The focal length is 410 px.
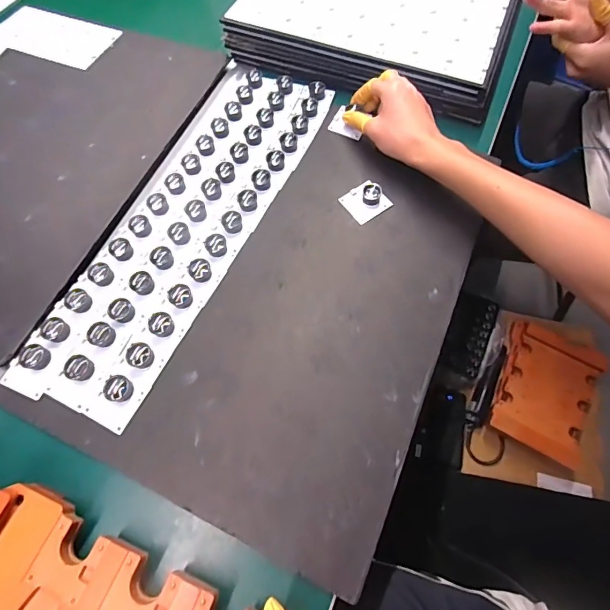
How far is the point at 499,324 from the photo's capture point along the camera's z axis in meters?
0.952

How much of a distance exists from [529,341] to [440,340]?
0.610 meters

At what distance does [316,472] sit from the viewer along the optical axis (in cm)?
36.1

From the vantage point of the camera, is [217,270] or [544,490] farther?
[544,490]

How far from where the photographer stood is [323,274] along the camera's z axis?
17.21 inches

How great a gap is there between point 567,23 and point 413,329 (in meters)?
0.398

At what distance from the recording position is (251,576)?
1.123 ft

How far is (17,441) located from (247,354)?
0.212m

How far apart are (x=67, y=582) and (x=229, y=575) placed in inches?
4.50

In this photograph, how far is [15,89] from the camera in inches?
21.03

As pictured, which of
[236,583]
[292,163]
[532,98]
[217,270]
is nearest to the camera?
[236,583]

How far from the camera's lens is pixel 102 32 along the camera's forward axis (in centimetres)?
58.3

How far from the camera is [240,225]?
45.4 centimetres

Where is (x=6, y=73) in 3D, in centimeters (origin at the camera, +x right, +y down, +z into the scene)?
(-40.7, -31.7, 54.8)

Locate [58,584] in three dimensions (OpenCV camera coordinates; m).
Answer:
(-0.174, 0.196, 0.308)

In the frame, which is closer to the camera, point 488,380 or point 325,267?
point 325,267

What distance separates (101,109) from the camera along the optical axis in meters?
0.526

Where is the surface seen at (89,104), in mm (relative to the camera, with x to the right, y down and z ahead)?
(-283, -265, 528)

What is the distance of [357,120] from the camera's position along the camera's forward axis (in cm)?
48.3

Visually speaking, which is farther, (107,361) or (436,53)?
(436,53)

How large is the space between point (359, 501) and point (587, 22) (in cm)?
57.3

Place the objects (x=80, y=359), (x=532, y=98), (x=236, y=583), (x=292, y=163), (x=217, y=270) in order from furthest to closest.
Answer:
(x=532, y=98), (x=292, y=163), (x=217, y=270), (x=80, y=359), (x=236, y=583)

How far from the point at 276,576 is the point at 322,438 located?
4.31 inches
